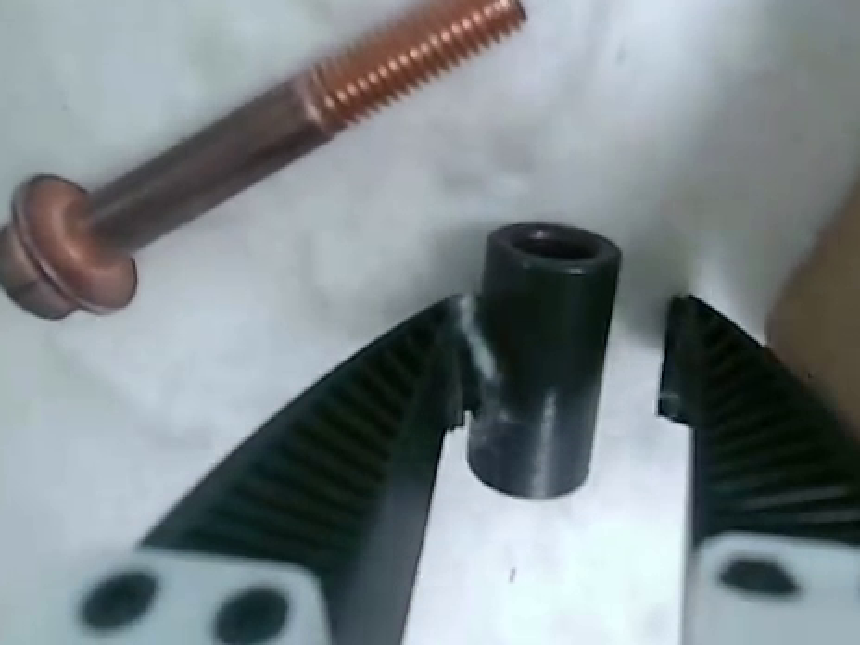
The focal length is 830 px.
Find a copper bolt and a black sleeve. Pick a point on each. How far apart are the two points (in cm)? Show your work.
Copper bolt: at (254, 145), depth ≈ 12.1 cm
Black sleeve: at (547, 356), depth ≈ 12.0 cm
Offset across the image ≈ 5.2 cm
Depth offset = 12.1 - 12.0 = 0.1 cm
Total distance = √(offset across the image² + depth offset²) = √(5.2² + 0.1²) = 5.2 cm
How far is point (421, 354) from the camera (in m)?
0.12
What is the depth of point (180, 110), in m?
0.13
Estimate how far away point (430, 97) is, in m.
0.12
